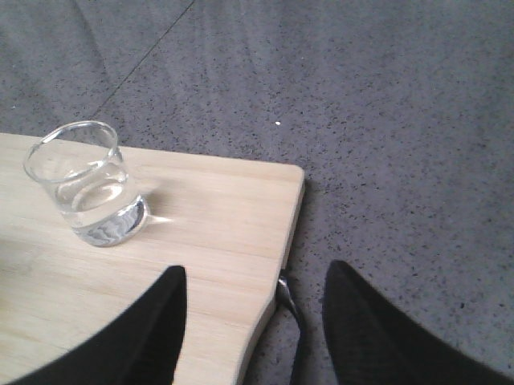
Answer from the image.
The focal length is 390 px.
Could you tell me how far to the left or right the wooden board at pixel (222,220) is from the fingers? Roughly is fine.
Left: 2 cm
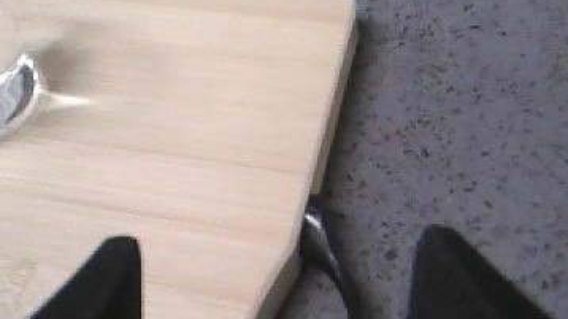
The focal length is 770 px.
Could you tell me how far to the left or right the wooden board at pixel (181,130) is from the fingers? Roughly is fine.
Left: 3 cm
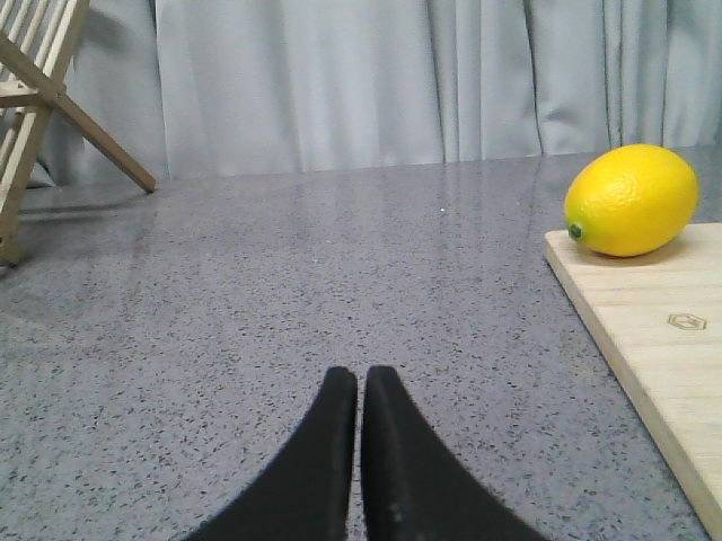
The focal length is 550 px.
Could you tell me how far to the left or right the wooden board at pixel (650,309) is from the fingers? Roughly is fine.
Right: 15 cm
